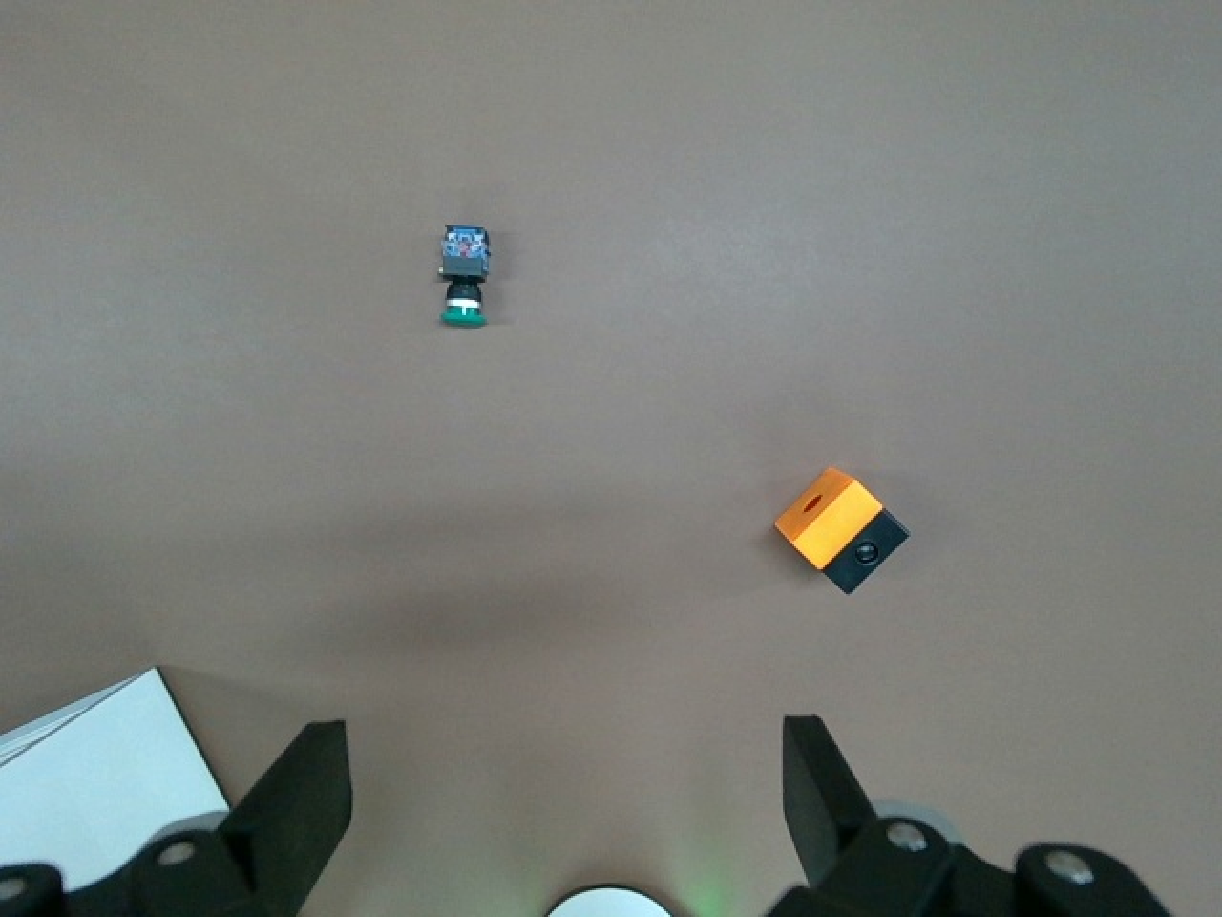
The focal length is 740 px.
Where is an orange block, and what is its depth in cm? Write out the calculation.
Position in the image: (833, 507)
Endpoints: (796, 548), (861, 483)
Size in the image = sqrt((861 - 796)^2 + (548 - 483)^2) = 92 px
Real size ≈ 7.2 cm
Depth = focal length * real size / size in the image = 740 * 7.2 / 92 = 57.9 cm
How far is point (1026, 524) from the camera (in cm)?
65.8
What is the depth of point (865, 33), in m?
0.603
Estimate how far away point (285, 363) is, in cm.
64.9
